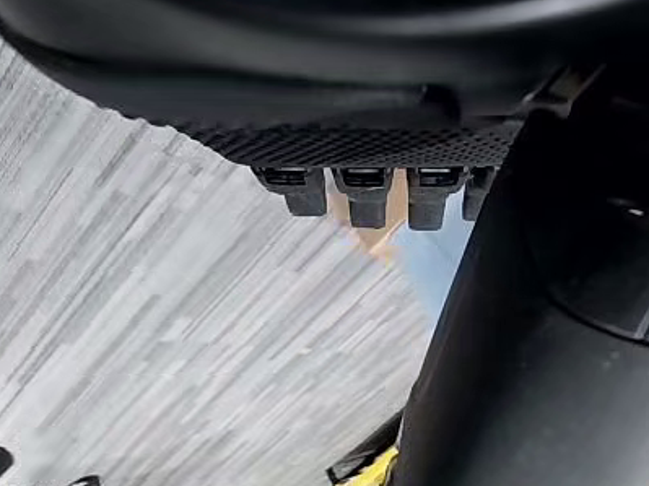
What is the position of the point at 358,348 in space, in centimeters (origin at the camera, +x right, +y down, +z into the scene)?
(12.4, 38.1, 175.7)

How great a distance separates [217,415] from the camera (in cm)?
159.6

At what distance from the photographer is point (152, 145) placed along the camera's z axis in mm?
810

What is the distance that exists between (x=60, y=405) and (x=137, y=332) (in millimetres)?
256

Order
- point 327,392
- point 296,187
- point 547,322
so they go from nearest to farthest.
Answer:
point 547,322
point 296,187
point 327,392

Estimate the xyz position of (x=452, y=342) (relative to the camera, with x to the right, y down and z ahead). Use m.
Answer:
(0.016, 0.012, 0.059)

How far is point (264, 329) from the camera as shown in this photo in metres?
1.340

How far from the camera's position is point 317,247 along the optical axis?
1195mm

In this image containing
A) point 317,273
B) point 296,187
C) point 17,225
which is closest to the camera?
point 296,187

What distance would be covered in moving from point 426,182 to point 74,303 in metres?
0.973

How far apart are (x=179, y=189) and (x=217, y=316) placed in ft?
1.333

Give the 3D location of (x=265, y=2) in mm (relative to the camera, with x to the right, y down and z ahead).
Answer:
(-5, -23, 51)

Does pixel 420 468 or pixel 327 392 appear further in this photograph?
pixel 327 392

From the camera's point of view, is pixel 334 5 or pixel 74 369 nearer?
pixel 334 5

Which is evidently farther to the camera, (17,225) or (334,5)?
(17,225)

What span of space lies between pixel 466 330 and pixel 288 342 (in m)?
1.433

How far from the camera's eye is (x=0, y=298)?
0.901 metres

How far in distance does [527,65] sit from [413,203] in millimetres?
105

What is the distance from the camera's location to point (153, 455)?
1.585 m

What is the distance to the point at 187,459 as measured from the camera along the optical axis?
1735 millimetres

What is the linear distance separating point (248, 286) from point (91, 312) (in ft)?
1.005

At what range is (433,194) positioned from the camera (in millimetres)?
140

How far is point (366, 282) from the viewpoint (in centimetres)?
142.6
